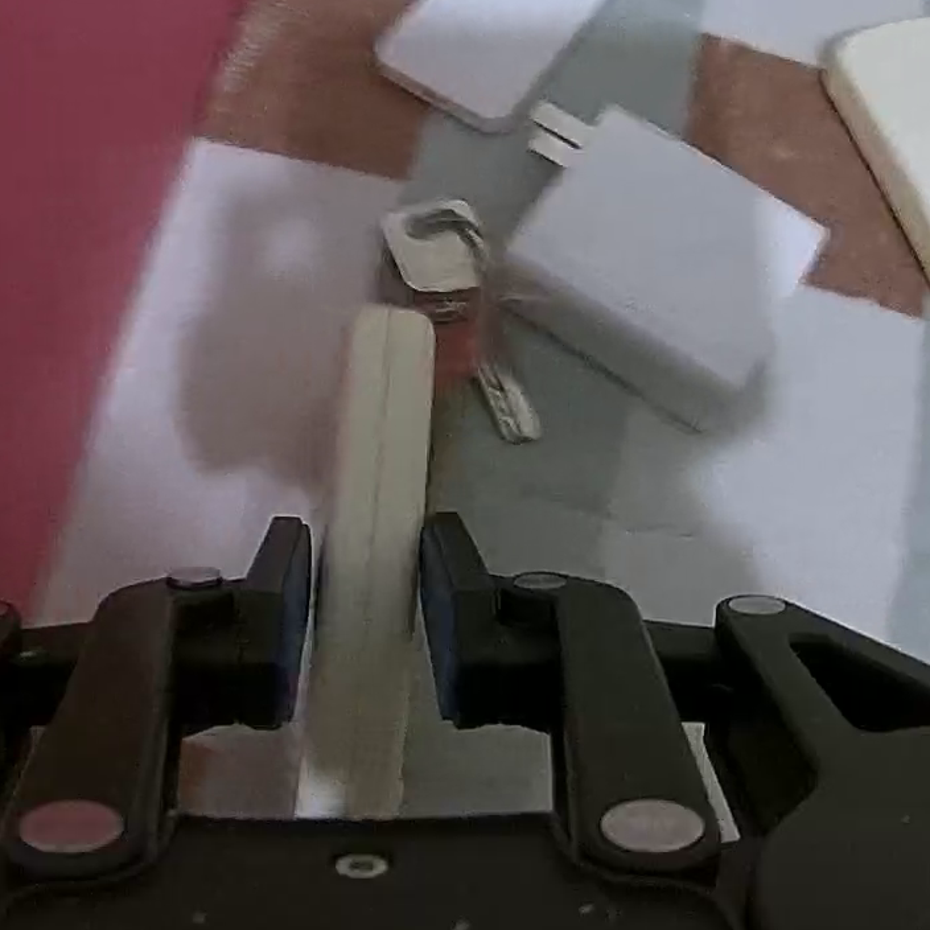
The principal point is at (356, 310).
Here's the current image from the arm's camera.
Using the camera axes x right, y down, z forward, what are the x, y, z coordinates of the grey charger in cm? (5.8, -1.2, 18.9)
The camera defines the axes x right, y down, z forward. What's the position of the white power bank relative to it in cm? (4.0, -8.2, 24.2)
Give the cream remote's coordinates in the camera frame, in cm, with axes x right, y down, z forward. (0.3, 1.9, 13.6)
